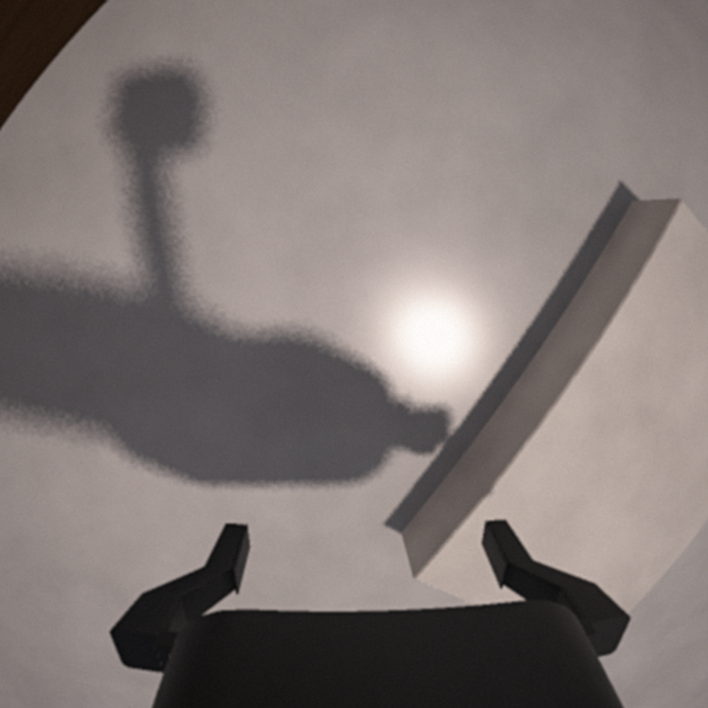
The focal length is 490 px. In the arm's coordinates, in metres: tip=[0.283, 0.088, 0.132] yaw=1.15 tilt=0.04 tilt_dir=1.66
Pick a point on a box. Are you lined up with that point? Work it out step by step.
Box: at (617, 421)
Going straight down, the gripper lands at: (356, 465)
Offset right in the picture ≈ 0.100 m
Offset up in the picture ≈ 0.031 m
Picture right, in the arm's axes = (cos(yaw), sin(yaw)) = (cos(1.15), sin(1.15)) = (0.408, 0.913)
Picture up, in the arm's axes = (-sin(yaw), cos(yaw)) = (-0.913, 0.408)
Move = offset right * picture right + offset up * picture up = 0.100 * (0.408, 0.913) + 0.031 * (-0.913, 0.408) = (0.012, 0.104) m
Goal = tip + move = (0.283, 0.088) + (0.012, 0.104) = (0.295, 0.192) m
Length of the move = sqrt(0.012^2 + 0.104^2) = 0.105 m
Lined up (within 0.02 m)? 0.105 >= 0.02, so no
